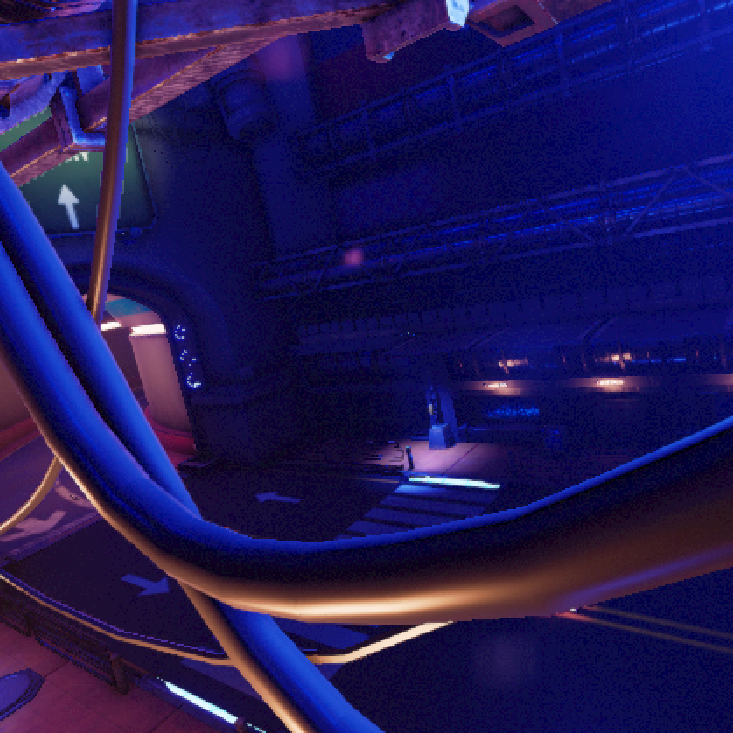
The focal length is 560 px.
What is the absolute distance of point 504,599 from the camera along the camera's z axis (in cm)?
107

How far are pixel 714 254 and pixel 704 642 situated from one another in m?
13.0

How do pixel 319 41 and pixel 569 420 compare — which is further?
pixel 319 41

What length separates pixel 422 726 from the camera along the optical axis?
12.1m

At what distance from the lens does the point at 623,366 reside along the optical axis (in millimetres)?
22082

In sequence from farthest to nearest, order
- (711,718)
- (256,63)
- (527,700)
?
(256,63) > (527,700) > (711,718)

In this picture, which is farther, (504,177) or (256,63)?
(504,177)

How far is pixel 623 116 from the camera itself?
2967 centimetres

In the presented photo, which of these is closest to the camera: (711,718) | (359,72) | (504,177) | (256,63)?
(711,718)

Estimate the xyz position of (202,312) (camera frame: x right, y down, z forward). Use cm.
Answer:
(-889, -302, 3069)

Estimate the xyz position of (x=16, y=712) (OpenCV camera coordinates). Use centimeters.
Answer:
(-903, 893, 1524)

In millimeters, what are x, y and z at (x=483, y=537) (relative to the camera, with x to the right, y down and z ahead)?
(235, 339, 1122)

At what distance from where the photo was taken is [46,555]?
25384 millimetres

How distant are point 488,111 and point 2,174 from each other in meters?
25.1

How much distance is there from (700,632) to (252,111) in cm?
2651

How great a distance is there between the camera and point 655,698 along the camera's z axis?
11.5 m

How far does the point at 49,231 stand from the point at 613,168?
91.5 feet

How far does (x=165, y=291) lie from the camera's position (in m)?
30.2

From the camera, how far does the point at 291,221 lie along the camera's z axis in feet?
106

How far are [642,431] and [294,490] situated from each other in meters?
15.5

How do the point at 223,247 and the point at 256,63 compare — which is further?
the point at 223,247

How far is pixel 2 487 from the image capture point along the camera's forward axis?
3799 centimetres

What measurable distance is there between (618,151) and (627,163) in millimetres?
831
